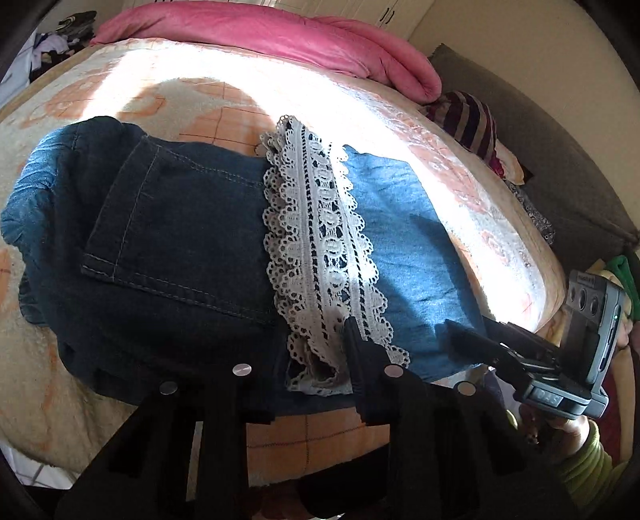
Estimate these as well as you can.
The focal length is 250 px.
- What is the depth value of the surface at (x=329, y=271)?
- about 0.135 meters
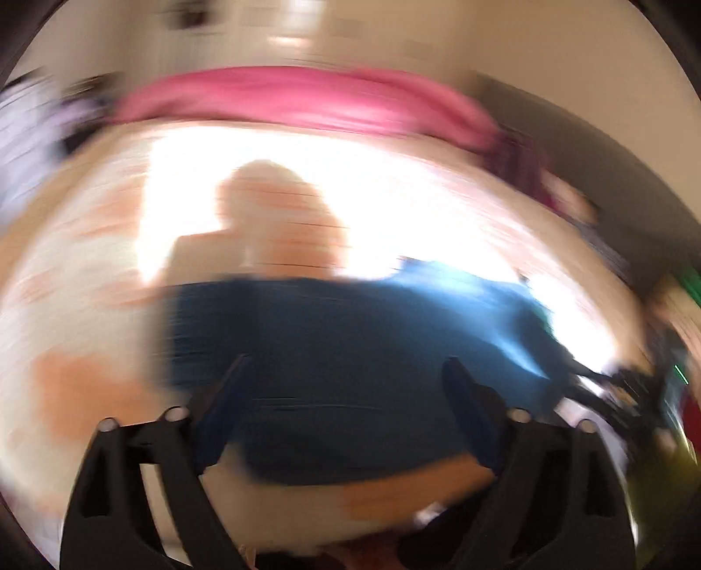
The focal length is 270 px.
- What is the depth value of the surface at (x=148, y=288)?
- about 0.214 meters
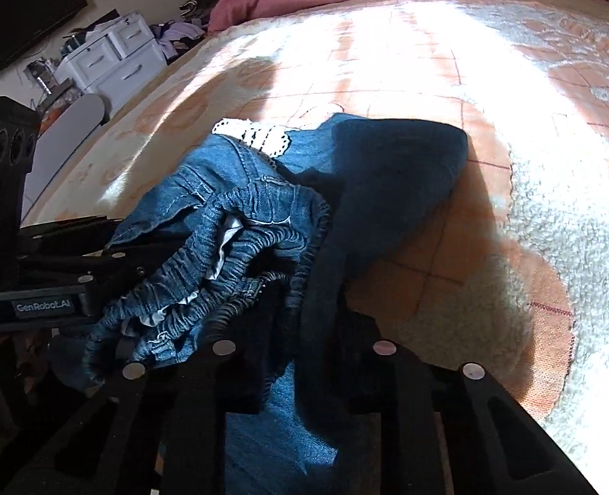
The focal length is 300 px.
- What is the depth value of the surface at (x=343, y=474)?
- about 0.083 meters
